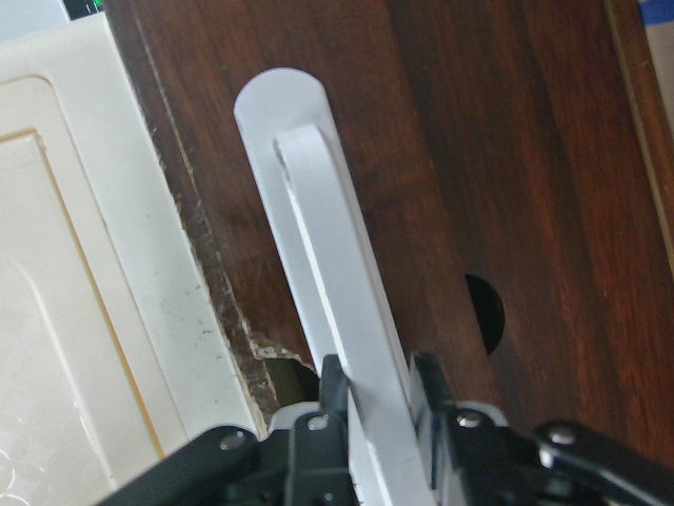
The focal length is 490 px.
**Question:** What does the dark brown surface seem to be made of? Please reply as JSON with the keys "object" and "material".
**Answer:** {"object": "dark brown surface", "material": "wood or wood-look laminate"}

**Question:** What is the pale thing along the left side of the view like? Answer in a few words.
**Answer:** A cream-white panel with raised edges

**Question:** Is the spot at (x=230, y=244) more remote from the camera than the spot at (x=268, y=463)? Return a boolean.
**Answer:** true

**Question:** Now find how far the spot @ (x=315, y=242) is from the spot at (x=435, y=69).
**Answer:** 0.100 m

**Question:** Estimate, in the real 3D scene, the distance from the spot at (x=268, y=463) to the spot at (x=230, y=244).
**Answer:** 0.103 m

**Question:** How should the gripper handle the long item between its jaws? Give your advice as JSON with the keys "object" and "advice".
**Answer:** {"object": "long white item with a rounded end", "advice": "Keep a steady, moderate grip on its sides and move it slowly so the free rounded end doesn't knock into anything."}

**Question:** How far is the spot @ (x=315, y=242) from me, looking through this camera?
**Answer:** Close to 0.143 m.

